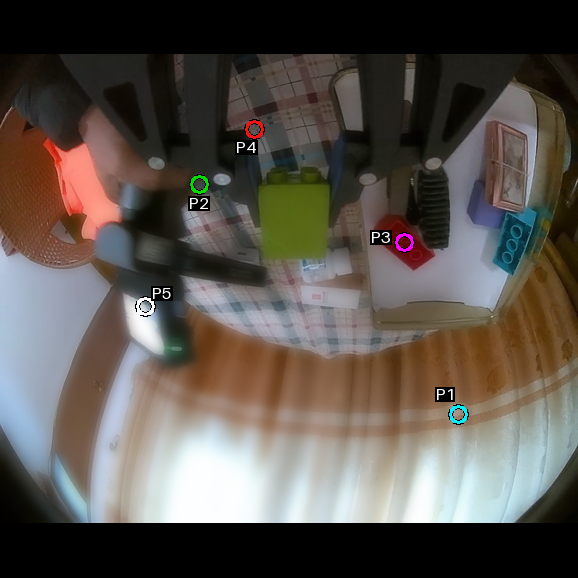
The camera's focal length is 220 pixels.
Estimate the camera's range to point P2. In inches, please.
Approx. 8.4 in.
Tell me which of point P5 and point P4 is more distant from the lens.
Point P4.
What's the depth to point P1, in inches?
Approx. 13.6 in.
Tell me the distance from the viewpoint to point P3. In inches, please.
Approx. 7.6 in.
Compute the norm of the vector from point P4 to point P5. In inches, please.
Approx. 6.8 in.
